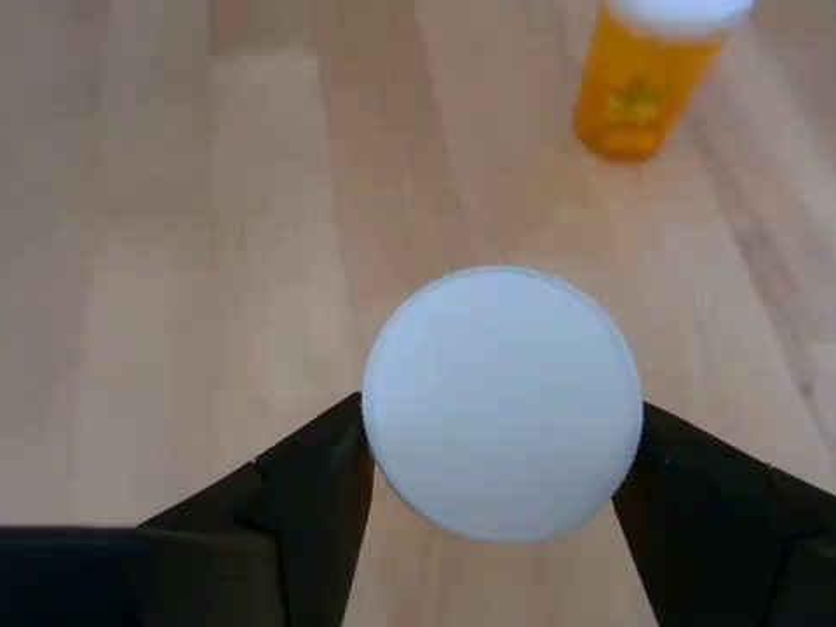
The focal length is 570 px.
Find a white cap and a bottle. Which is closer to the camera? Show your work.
White cap: pixel (505, 397), depth ≈ 9.1 cm
Bottle: pixel (655, 44), depth ≈ 17.1 cm
Depths: 9.1 < 17.1
Closer: white cap
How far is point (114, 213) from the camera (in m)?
0.216
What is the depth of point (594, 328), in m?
0.094
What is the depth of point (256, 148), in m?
0.226
